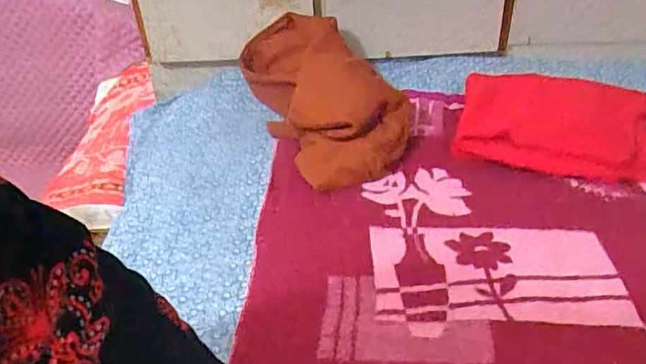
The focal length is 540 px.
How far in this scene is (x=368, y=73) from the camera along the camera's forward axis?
3.408ft

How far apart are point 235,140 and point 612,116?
0.636 m

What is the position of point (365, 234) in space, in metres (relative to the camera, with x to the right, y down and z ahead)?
(0.057, 0.070, 0.729)

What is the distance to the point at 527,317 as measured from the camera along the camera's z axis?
2.061ft

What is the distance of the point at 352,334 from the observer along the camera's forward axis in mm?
606

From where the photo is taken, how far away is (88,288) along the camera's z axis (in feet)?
0.870

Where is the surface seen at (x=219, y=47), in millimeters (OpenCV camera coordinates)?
(-213, -275, 1108)

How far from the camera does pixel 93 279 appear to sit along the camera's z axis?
0.270 metres

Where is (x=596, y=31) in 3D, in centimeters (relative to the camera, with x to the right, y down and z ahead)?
(51.6, -28.4, 103.4)

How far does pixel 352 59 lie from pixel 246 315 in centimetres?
57.1

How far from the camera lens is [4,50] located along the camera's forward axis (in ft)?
4.713

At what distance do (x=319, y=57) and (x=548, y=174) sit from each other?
45.2 cm

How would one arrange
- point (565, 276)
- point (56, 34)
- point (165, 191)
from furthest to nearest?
1. point (56, 34)
2. point (165, 191)
3. point (565, 276)

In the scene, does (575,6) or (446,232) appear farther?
(575,6)

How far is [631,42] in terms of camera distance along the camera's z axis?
1.036 metres

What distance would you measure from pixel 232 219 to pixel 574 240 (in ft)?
1.518

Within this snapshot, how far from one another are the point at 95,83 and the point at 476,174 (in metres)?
1.108

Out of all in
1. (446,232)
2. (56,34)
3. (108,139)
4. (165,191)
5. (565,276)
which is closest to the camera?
(565,276)

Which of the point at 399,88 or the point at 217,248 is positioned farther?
the point at 399,88

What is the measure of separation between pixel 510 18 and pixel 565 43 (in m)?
0.116

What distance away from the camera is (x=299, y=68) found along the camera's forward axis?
1.029 m

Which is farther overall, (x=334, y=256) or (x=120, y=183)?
(x=120, y=183)

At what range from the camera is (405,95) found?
100.7 cm
